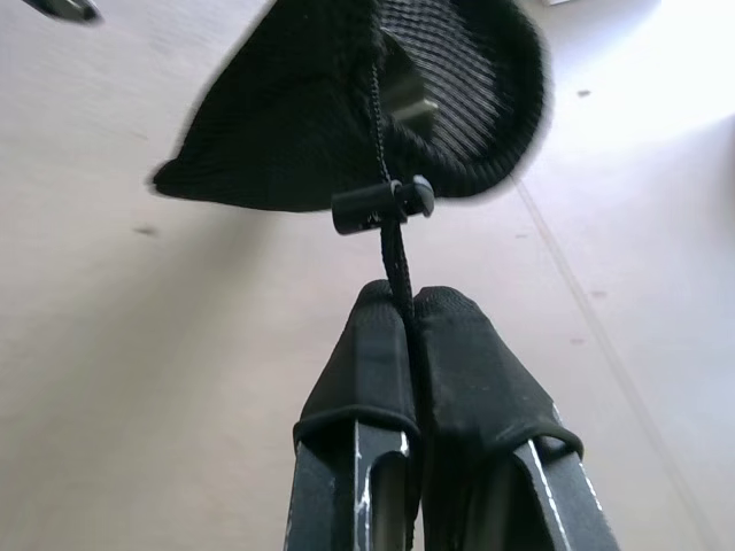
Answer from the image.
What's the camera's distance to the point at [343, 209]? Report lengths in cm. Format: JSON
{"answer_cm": 9.0}
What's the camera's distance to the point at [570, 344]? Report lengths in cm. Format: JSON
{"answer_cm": 26.1}
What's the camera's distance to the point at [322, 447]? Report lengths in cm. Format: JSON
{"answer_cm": 6.0}
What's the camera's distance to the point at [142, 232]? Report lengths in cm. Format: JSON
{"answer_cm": 20.9}
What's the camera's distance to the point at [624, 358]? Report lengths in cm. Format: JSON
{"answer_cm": 26.8}
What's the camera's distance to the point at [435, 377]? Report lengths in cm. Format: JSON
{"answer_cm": 6.4}
